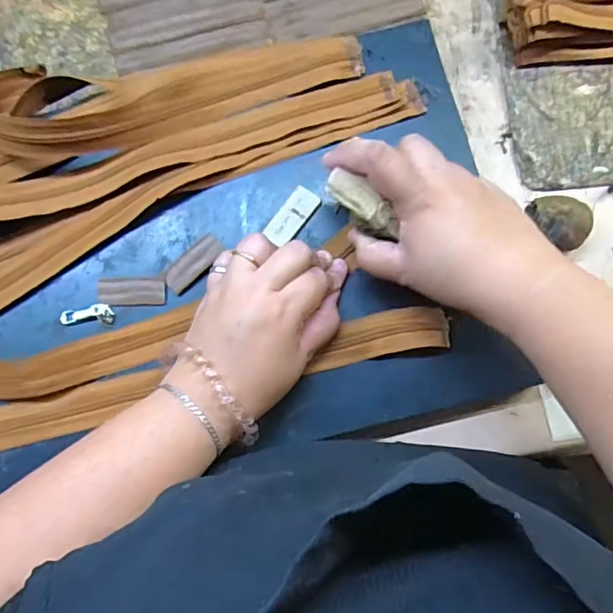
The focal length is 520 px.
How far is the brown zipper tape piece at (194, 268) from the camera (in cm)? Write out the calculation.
Edges: (168, 287), (218, 240)
Actual span ≈ 5.1 cm
Span in the image = √((218 - 168)² + (287 - 240)²) = 69 px
Distance = focal length × actual span / span in the image = 520 × 5.1 / 69 = 38.4 cm
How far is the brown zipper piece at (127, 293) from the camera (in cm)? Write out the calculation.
Edges: (97, 293), (165, 291)
Actual span ≈ 5.0 cm
Span in the image = √((165 - 97)² + (293 - 291)²) = 68 px
Distance = focal length × actual span / span in the image = 520 × 5.0 / 68 = 38.2 cm
